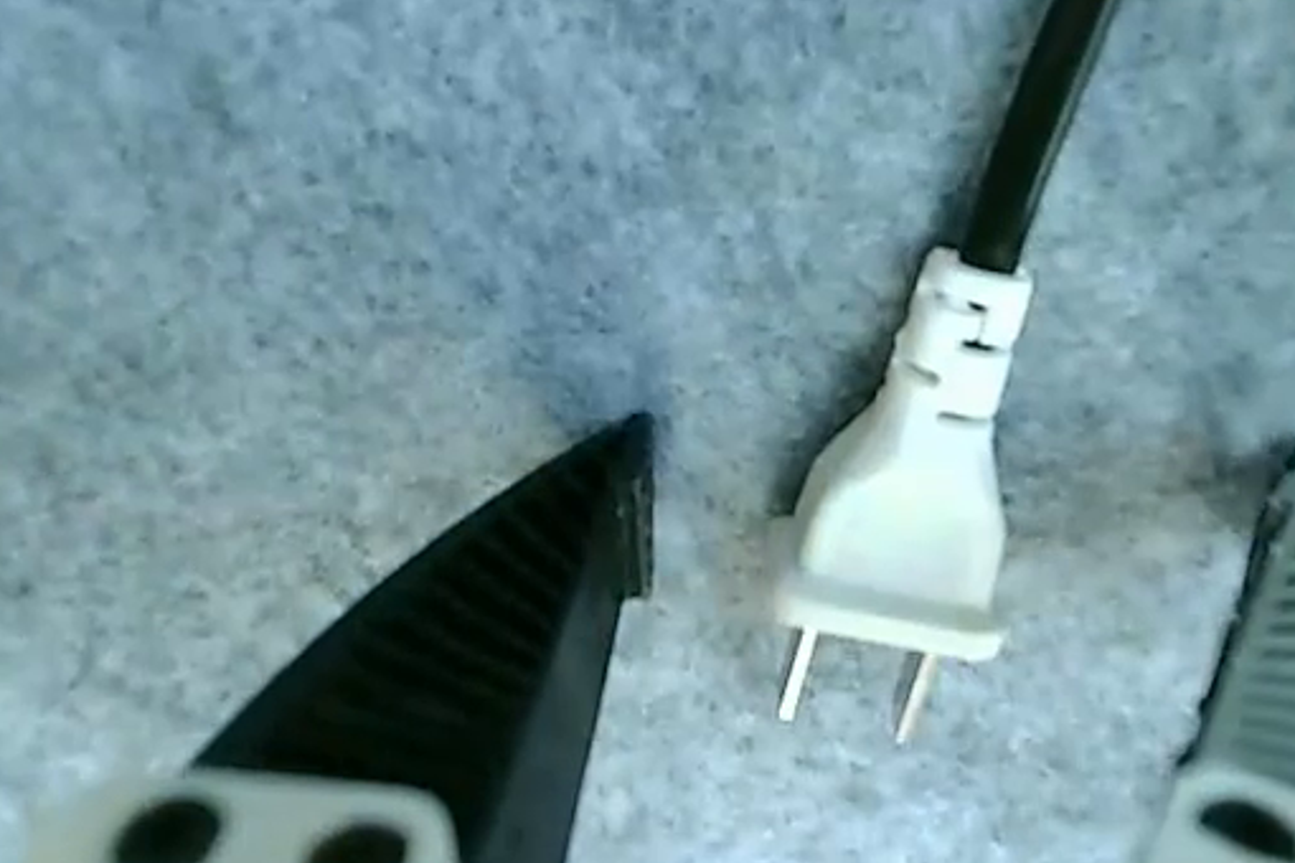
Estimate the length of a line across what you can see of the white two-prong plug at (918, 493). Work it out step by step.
Actual span ≈ 2.0 cm
Edge pixels: (806, 484), (998, 501)
Span in pixels = √((998 - 806)² + (501 - 484)²) = 193 px
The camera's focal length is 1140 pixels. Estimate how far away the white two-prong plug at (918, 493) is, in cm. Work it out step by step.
Distance = focal length · actual span / span in pixels = 1140 · 2.0 / 193 = 11.8 cm
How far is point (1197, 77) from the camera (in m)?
0.109
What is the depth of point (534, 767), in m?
0.089
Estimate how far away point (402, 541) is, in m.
0.135
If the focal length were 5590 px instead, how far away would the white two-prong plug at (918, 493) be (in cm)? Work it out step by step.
Distance = focal length · actual span / span in pixels = 5590 · 2.0 / 193 = 57.9 cm
